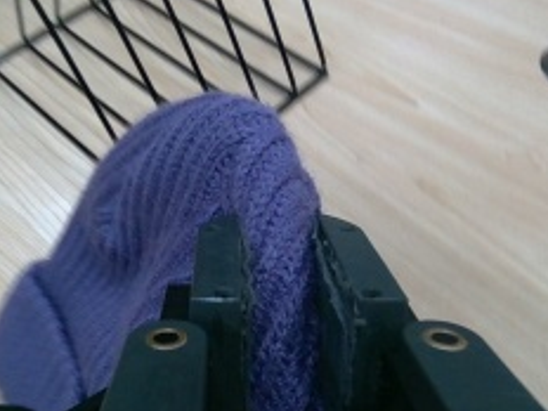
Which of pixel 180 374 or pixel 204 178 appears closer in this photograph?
pixel 180 374

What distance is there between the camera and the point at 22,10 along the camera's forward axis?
406mm

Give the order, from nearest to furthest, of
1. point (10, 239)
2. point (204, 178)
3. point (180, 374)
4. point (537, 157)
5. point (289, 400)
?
1. point (180, 374)
2. point (289, 400)
3. point (204, 178)
4. point (10, 239)
5. point (537, 157)

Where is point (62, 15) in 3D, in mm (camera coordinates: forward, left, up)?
(401, 169, 151)

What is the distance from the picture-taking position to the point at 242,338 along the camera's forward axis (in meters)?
0.077

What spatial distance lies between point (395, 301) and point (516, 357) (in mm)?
214

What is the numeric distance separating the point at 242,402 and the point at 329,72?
317 millimetres

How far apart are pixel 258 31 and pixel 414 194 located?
175mm

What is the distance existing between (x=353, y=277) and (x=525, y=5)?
1.339ft

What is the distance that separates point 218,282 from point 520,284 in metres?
0.243

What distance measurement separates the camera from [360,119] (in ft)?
1.123

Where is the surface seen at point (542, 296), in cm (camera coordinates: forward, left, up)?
(27.5, -13.8, -4.7)

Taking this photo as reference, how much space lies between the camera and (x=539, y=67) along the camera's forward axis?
372 millimetres

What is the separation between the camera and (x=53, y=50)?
1.237 feet

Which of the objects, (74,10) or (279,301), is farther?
(74,10)

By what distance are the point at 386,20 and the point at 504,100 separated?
0.107 metres

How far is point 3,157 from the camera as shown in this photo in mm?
319

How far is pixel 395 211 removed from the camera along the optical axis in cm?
30.2

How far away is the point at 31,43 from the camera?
0.381 meters

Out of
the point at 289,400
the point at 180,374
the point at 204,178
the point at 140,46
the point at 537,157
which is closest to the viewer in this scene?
the point at 180,374

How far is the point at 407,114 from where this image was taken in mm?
345

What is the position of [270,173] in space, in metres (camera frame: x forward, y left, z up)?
(0.112, 0.001, 0.007)

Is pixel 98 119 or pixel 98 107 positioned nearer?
pixel 98 107
